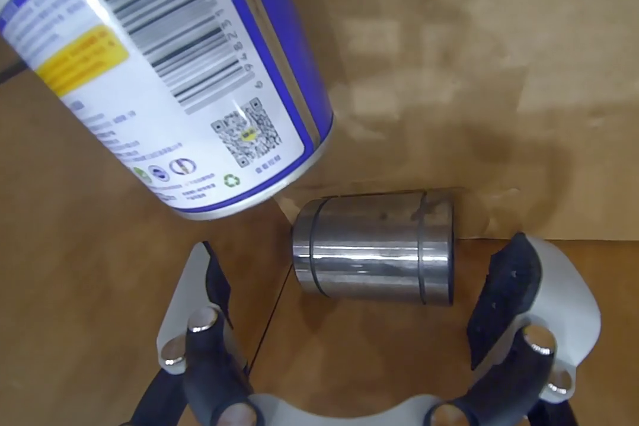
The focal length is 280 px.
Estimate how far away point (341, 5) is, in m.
0.086
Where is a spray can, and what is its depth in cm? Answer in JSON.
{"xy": [159, 59], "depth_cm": 5.1}
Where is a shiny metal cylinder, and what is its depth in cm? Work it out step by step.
Position in the image: (372, 262)
Endpoints: (291, 247), (454, 247)
Size in the image = 454 − 291 = 163 px
Physical size ≈ 7.5 cm
Distance = focal length × physical size ÷ size in the image = 280 × 7.5 ÷ 163 = 12.9 cm
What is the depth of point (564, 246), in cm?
14.3
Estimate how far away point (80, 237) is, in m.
0.080
